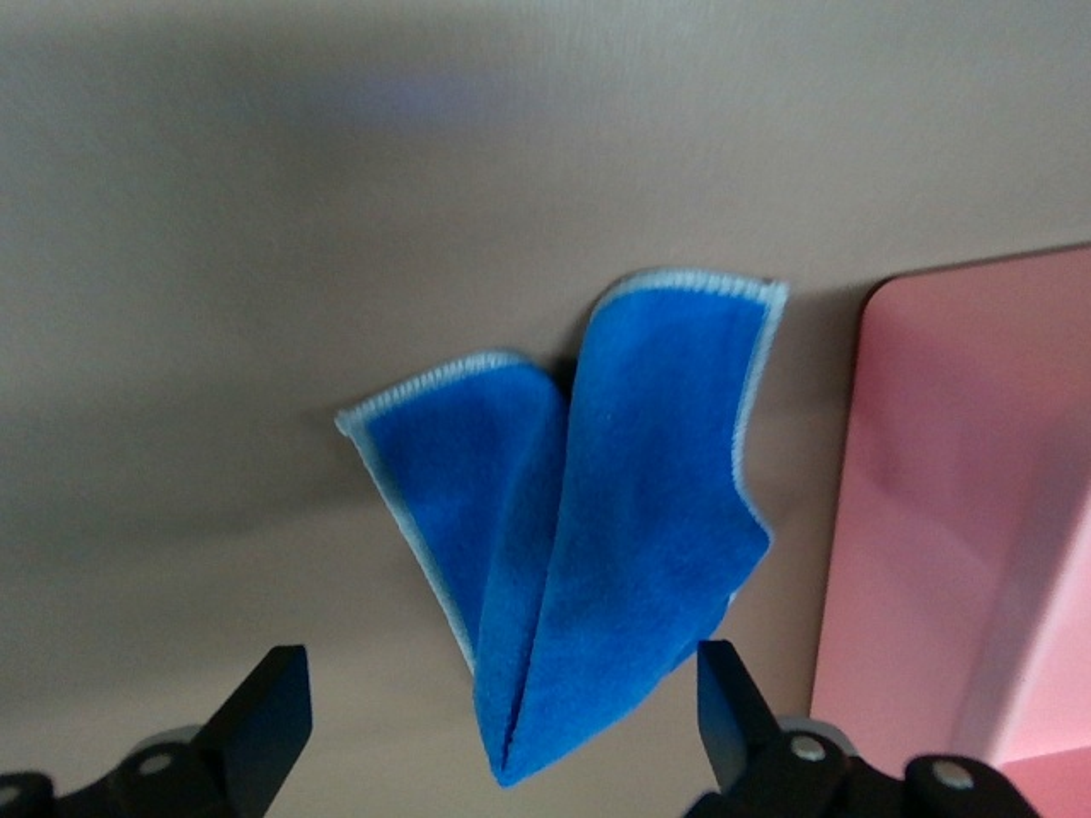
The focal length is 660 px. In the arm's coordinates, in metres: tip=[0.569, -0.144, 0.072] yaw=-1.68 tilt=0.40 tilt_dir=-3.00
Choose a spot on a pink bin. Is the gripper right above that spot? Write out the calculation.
Pink bin: at (957, 648)
Where the gripper would land: (498, 552)
Error right in the picture ≈ 0.127 m
Error up in the picture ≈ -0.016 m
Picture right, in the arm's axes = (cos(yaw), sin(yaw)) = (cos(-1.68), sin(-1.68)) = (-0.109, -0.994)
Picture up, in the arm's axes = (-sin(yaw), cos(yaw)) = (0.994, -0.109)
Move = error right × picture right + error up × picture up = 0.127 × (-0.109, -0.994) + (-0.016) × (0.994, -0.109) = (-0.030, -0.124) m
New position = tip + move = (0.569, -0.144) + (-0.030, -0.124) = (0.539, -0.268) m
Length of the move = √((-0.030)² + (-0.124)²) = 0.128 m
Lined up (within 0.02 m)? 0.128 ≥ 0.02, so no
